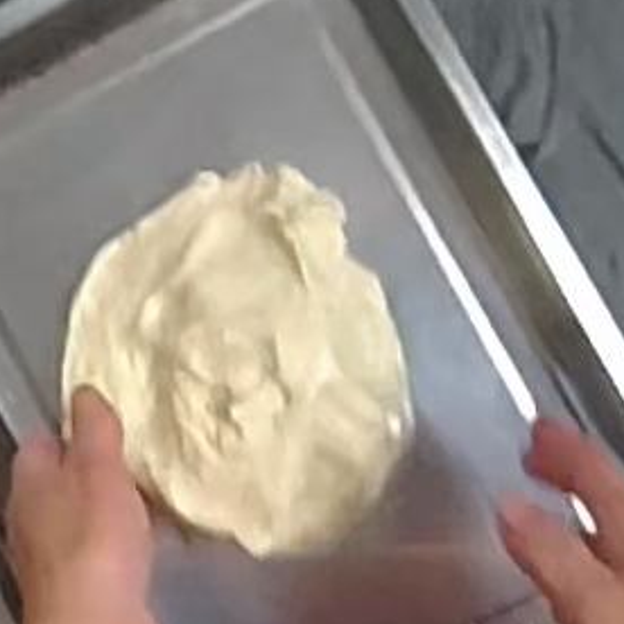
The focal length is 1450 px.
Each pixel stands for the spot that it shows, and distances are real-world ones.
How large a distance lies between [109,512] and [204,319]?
11.7 cm

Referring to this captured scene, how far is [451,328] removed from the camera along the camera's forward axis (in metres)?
0.679

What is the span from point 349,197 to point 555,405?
0.437 feet

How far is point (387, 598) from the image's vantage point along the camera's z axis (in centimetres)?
68.7

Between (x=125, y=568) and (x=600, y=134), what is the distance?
11.74 inches

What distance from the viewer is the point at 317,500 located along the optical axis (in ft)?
2.040

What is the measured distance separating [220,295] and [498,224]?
5.14 inches

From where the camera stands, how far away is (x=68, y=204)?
68.1cm

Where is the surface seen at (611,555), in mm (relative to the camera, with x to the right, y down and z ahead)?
(99, 80, 495)

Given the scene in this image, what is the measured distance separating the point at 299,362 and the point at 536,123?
16.4cm

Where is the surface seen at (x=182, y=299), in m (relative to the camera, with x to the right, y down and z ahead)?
(-0.058, -0.006, 0.639)

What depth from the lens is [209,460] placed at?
621 millimetres

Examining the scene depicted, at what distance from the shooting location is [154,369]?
641 millimetres

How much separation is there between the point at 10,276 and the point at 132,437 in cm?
10.3

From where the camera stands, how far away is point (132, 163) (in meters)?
0.683

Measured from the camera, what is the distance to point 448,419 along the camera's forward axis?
26.97 inches

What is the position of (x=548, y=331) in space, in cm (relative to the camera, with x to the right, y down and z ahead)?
(10.4, 0.8, 65.0)

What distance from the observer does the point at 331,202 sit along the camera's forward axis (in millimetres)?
639
